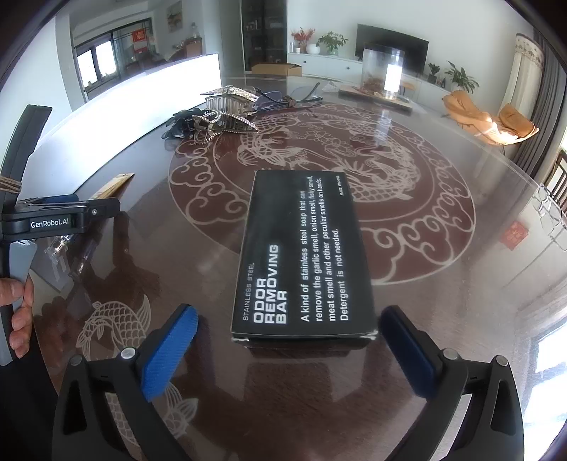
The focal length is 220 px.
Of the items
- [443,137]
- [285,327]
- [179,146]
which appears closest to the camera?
[285,327]

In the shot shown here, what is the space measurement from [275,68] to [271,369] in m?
3.124

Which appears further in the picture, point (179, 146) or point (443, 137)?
point (443, 137)

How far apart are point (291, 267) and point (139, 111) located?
355 mm

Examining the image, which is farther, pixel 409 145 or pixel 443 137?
pixel 443 137

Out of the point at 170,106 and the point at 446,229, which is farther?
the point at 170,106

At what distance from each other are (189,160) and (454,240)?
10.66 inches

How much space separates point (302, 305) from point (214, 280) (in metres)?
0.067

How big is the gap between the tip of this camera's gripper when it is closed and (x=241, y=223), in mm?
66

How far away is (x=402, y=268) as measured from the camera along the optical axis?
13.2 centimetres

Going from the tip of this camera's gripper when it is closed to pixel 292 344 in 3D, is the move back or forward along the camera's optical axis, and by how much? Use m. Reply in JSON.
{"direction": "back", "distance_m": 0.042}

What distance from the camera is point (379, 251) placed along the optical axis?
14.0cm

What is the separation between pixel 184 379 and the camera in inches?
3.61

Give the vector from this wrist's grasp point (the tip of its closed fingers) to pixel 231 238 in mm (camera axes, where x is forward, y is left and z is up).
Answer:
(17, 39, 40)

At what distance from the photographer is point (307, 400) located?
88 mm

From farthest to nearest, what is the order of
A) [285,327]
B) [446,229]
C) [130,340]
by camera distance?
[446,229] > [130,340] > [285,327]

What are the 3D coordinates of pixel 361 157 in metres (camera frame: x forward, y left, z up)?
(0.210, -0.079, 0.092)

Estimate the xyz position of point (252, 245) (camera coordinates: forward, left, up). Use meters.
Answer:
(0.100, 0.016, -0.001)

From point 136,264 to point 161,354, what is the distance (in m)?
0.095

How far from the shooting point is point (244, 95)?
0.216m

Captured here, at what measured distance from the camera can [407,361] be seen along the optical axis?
73 mm

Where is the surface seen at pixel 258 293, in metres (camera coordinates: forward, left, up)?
(0.086, 0.012, -0.020)

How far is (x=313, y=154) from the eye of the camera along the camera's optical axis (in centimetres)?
20.9

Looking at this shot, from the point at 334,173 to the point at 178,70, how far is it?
1.165ft

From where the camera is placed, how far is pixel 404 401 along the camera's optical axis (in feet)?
0.270

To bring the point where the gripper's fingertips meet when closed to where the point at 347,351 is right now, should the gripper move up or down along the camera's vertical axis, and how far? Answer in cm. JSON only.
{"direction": "down", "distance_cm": 2.1}

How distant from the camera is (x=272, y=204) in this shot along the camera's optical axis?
0.115 meters
